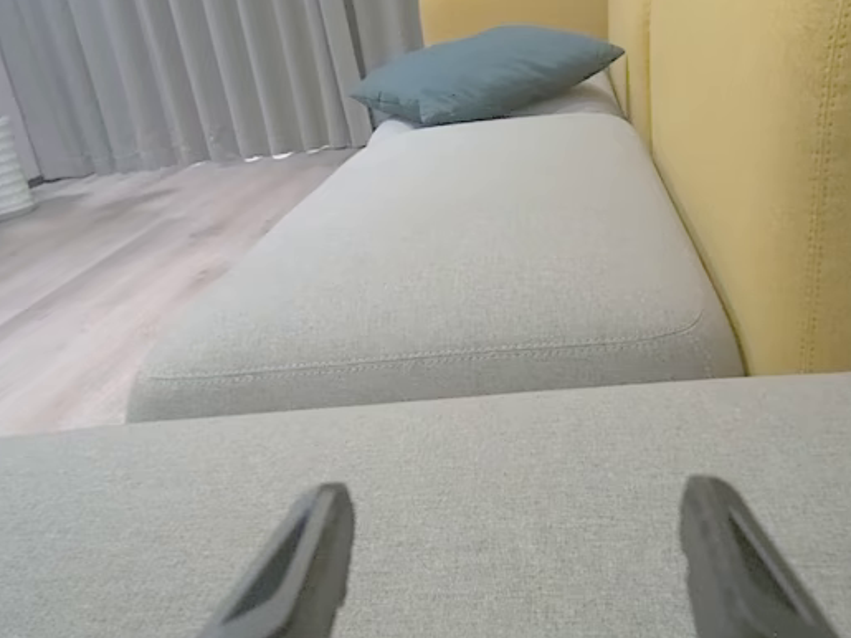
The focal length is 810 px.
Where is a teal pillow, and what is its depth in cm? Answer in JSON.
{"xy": [484, 75], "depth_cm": 166.6}
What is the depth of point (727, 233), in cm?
75.7
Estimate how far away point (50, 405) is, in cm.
153.7
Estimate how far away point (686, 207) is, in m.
1.025
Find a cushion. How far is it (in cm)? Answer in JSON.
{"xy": [478, 270], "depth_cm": 76.8}
